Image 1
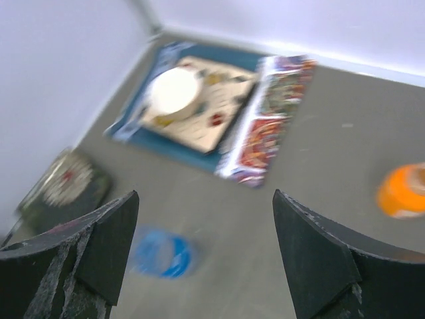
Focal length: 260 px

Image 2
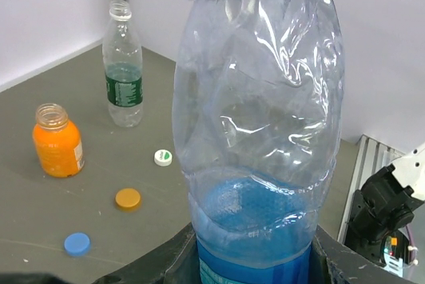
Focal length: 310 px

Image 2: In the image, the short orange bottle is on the left.
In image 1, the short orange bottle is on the right.
